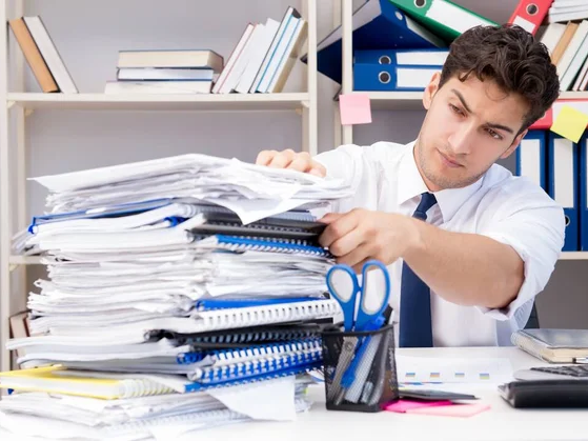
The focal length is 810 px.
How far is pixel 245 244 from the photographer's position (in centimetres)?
77

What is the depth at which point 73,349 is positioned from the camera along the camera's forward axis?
790mm

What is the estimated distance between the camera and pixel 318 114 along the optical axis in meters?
2.77

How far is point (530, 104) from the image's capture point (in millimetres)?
1680

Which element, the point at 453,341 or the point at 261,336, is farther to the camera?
the point at 453,341

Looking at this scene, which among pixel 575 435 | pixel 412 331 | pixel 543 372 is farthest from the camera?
pixel 412 331

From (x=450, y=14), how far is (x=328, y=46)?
0.39m

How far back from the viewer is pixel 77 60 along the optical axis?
9.03 feet

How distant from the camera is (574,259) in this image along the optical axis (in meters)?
2.58

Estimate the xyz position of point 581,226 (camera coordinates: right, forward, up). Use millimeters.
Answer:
(868, 2441, -19)

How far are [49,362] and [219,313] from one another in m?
0.21

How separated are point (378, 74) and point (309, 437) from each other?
6.19 feet

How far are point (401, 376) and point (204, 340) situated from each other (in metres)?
0.38

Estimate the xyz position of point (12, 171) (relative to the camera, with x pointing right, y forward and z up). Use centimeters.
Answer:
(-87, 252, 15)

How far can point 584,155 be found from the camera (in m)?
2.43

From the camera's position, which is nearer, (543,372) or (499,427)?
(499,427)

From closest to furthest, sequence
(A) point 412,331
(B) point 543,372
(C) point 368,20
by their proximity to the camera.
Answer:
(B) point 543,372, (A) point 412,331, (C) point 368,20

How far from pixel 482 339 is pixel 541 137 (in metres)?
0.97

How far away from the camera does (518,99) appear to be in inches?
65.3

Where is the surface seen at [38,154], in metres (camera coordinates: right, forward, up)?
(-0.86, 2.74, 0.22)

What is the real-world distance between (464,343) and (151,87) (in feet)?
4.19

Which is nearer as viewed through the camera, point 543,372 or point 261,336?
point 261,336

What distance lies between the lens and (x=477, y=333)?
170 cm
